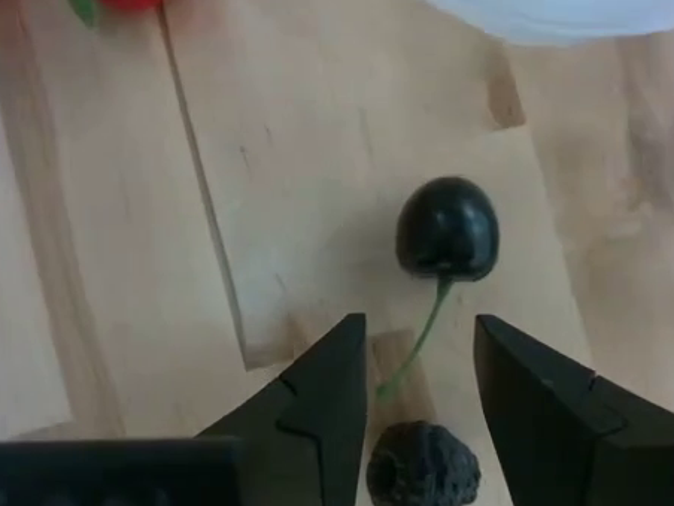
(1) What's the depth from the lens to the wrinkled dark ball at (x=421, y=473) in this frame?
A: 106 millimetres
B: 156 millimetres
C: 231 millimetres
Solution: A: 106 millimetres
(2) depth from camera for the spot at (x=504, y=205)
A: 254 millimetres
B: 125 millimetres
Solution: B: 125 millimetres
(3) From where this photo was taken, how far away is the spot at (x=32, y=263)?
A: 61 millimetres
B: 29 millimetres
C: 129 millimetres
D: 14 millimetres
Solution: C: 129 millimetres
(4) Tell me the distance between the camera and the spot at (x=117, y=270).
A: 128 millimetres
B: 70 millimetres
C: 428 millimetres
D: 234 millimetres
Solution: A: 128 millimetres
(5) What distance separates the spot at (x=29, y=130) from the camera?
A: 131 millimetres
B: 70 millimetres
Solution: A: 131 millimetres
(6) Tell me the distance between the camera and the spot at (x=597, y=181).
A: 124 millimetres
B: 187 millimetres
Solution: A: 124 millimetres
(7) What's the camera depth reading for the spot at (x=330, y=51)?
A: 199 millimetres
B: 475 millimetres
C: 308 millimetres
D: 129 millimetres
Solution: D: 129 millimetres
